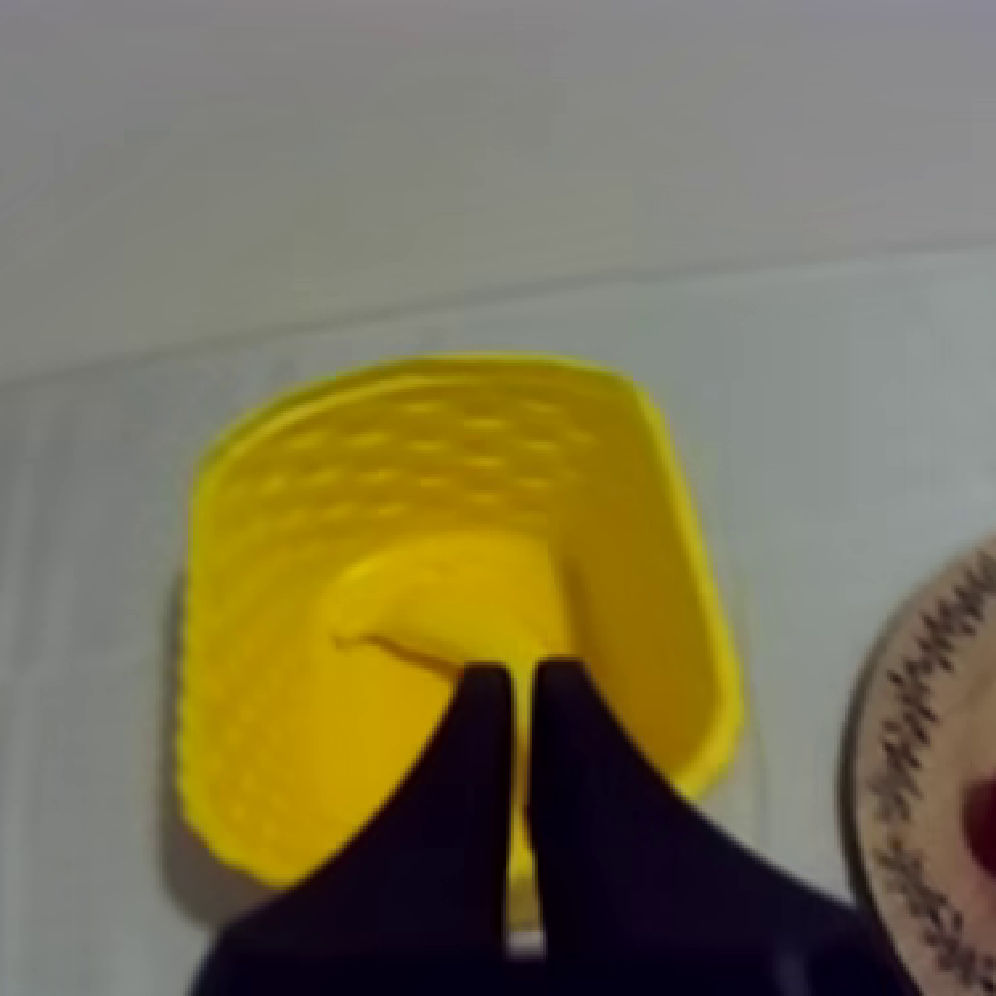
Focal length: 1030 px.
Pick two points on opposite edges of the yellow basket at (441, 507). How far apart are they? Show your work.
True size ≈ 19.7 cm
Opposite edges: (184, 658), (699, 546)
Apparent size = √((699 - 184)² + (658 - 546)²) = 527 px
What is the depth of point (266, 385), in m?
0.612
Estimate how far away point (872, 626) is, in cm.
47.5
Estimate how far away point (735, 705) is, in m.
0.329
